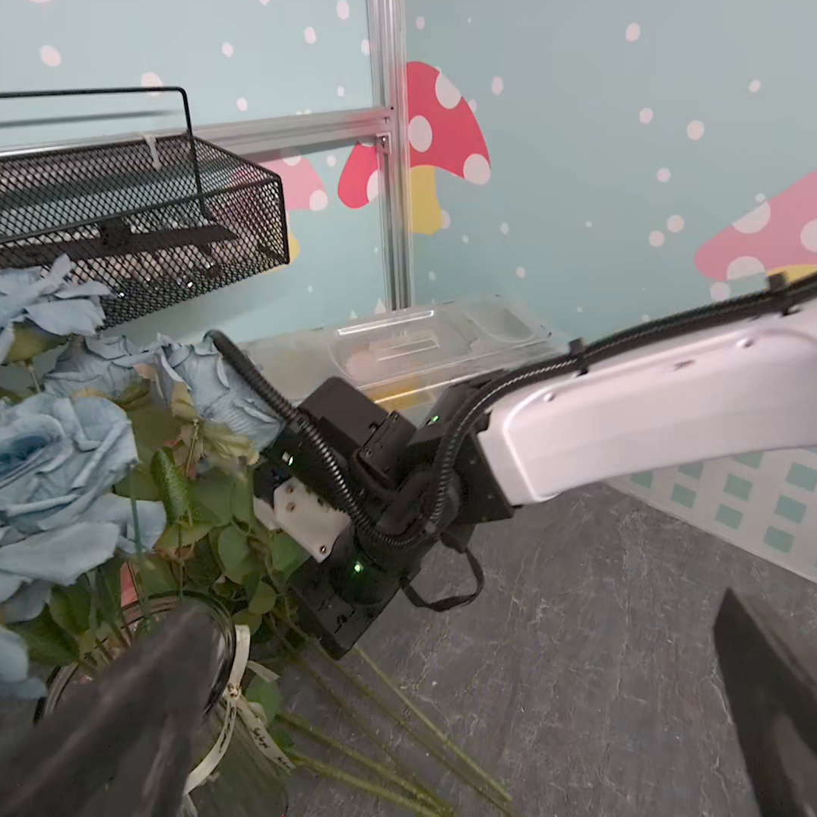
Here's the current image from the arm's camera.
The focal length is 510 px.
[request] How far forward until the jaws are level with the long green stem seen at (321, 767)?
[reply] ~16.6 centimetres.
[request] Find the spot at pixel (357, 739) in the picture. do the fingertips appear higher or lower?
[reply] Higher.
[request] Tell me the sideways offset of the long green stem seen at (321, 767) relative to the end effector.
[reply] Left 11.7 centimetres.
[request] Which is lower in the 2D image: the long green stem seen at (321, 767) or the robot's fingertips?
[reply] The long green stem seen at (321, 767).
